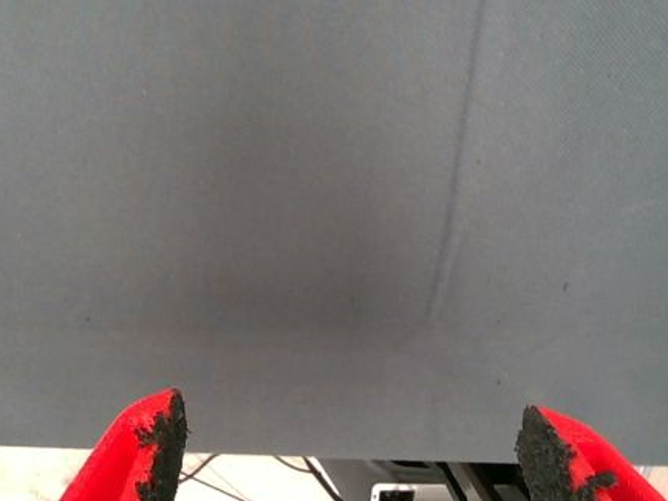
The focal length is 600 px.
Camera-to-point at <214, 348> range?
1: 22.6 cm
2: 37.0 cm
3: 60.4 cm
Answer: 1
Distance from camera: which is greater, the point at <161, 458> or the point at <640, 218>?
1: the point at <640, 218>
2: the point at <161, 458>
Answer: 1
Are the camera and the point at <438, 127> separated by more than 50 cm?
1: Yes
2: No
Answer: 2
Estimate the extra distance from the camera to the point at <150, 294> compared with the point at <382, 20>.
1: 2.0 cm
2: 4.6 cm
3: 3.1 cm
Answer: 3
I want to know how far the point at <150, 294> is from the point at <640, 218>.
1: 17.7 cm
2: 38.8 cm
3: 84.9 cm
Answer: 1
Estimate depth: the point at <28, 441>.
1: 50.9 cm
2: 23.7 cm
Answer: 2
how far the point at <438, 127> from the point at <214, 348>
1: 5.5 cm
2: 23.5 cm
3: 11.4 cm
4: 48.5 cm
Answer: 3
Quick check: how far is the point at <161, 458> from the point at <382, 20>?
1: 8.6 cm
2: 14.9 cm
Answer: 2
